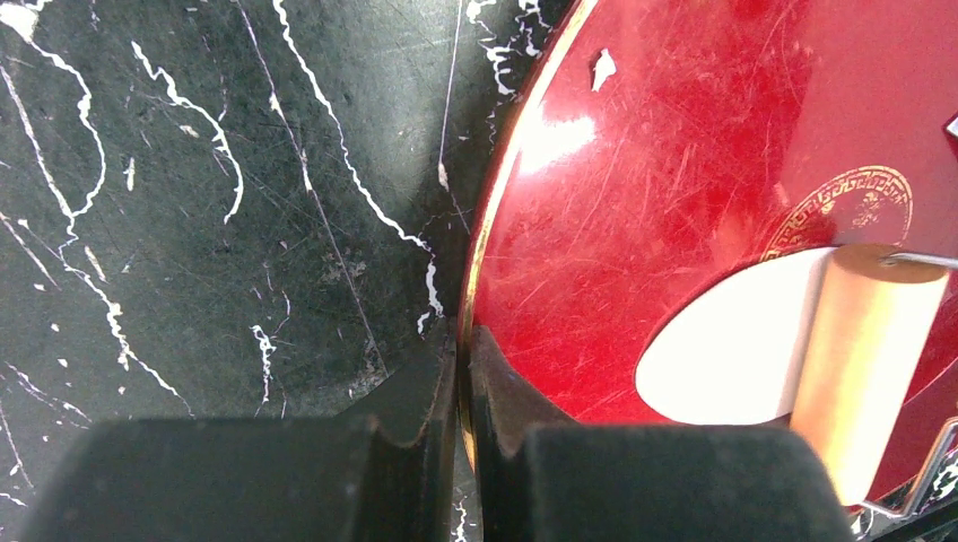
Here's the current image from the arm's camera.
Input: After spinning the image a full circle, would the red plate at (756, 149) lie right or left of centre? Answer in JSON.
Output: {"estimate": "right"}
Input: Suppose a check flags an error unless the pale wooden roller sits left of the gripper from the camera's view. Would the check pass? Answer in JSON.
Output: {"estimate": "no"}
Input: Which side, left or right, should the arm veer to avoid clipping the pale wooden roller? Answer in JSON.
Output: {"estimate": "left"}
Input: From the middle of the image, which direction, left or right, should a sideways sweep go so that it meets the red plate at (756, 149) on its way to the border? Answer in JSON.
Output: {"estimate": "right"}
